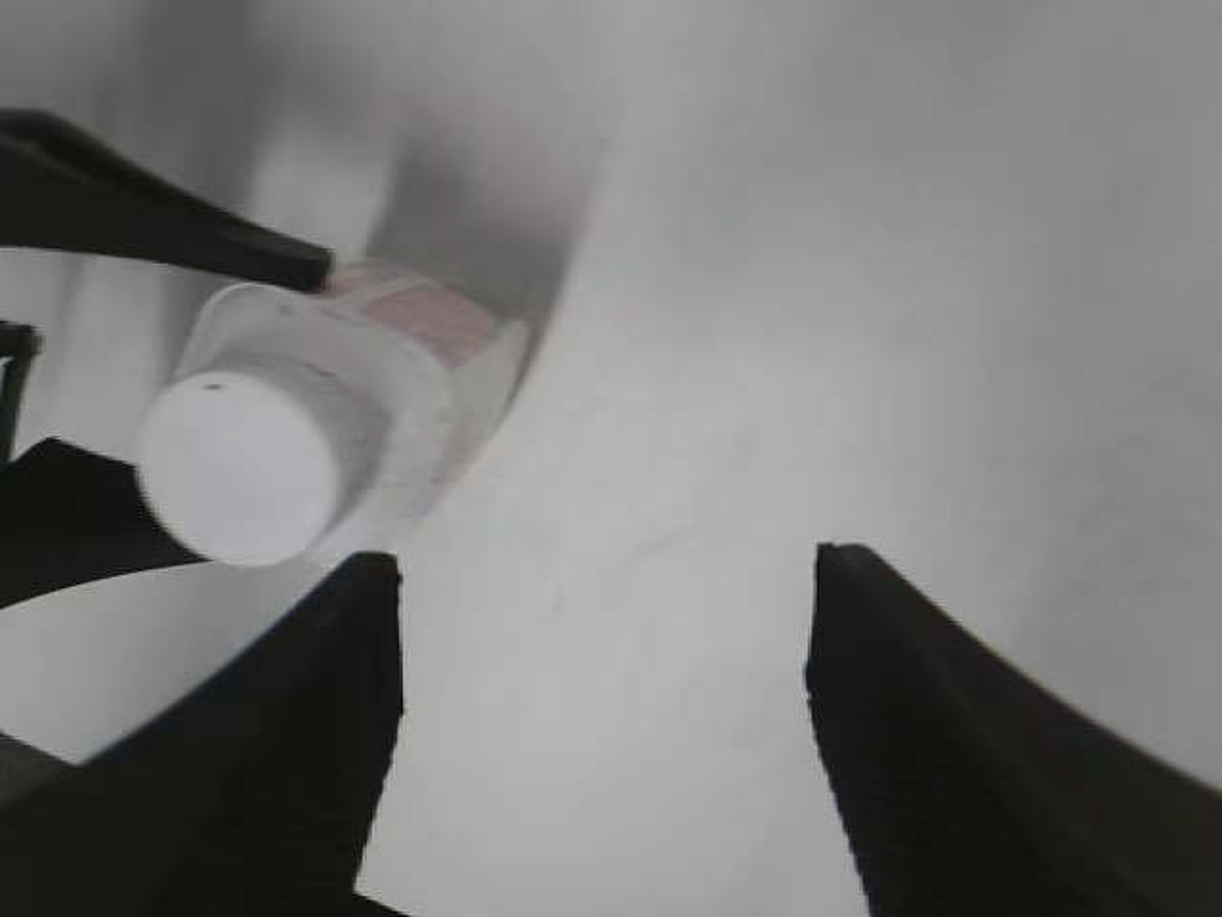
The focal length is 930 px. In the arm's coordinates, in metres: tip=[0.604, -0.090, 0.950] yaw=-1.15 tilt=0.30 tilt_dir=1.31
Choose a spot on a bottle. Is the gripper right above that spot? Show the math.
Bottle: pixel (411, 363)
Where the gripper would land: (722, 386)
Offset right in the picture ≈ -0.057 m
Offset up in the picture ≈ 0.020 m
Picture right, in the arm's axes = (cos(yaw), sin(yaw)) = (cos(-1.15), sin(-1.15)) = (0.408, -0.913)
Picture up, in the arm's axes = (-sin(yaw), cos(yaw)) = (0.913, 0.408)
Move = offset right × picture right + offset up × picture up = -0.057 × (0.408, -0.913) + 0.020 × (0.913, 0.408) = (-0.005, 0.060) m
New position = tip + move = (0.604, -0.090) + (-0.005, 0.060) = (0.599, -0.030) m
Length of the move = √((-0.005)² + 0.060²) = 0.060 m
Lined up (within 0.02 m)? 0.060 ≥ 0.02, so no
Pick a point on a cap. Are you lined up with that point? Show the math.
Cap: pixel (239, 469)
Where the gripper would land: (722, 386)
Offset right in the picture ≈ -0.077 m
Offset up in the picture ≈ 0.005 m, after correcting for the viewing angle (in raw pixels, the point is below the landing spot)
Picture right, in the arm's axes = (cos(yaw), sin(yaw)) = (cos(-1.15), sin(-1.15)) = (0.408, -0.913)
Picture up, in the arm's axes = (-sin(yaw), cos(yaw)) = (0.913, 0.408)
Move = offset right × picture right + offset up × picture up = -0.077 × (0.408, -0.913) + 0.005 × (0.913, 0.408) = (-0.027, 0.072) m
New position = tip + move = (0.604, -0.090) + (-0.027, 0.072) = (0.577, -0.018) m
Length of the move = √((-0.027)² + 0.072²) = 0.077 m
Lined up (within 0.02 m)? 0.077 ≥ 0.02, so no
